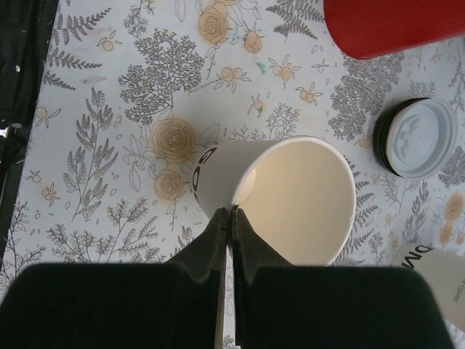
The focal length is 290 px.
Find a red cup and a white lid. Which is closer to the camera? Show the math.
Red cup: pixel (367, 28), depth ≈ 25.5 cm
White lid: pixel (422, 137), depth ≈ 32.8 cm
Depths: 25.5 < 32.8
Closer: red cup
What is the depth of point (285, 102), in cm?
28.7
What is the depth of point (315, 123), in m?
0.304
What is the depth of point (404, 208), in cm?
37.5
